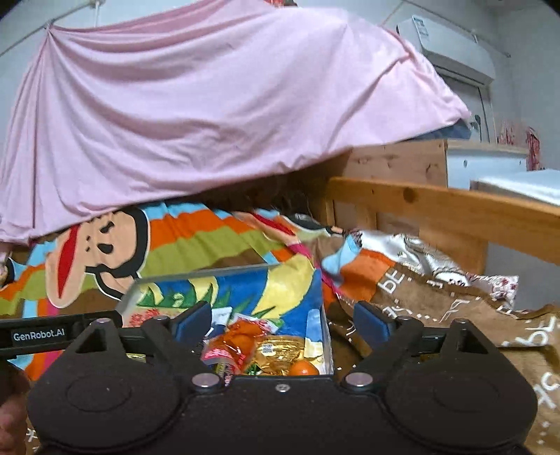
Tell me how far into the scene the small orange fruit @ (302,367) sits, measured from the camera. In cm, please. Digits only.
26.4

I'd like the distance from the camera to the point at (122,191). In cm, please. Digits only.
59.2

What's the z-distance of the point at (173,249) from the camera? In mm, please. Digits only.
513

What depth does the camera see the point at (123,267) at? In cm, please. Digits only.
48.2

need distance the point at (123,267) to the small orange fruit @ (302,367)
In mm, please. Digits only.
432

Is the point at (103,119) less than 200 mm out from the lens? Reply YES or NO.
NO

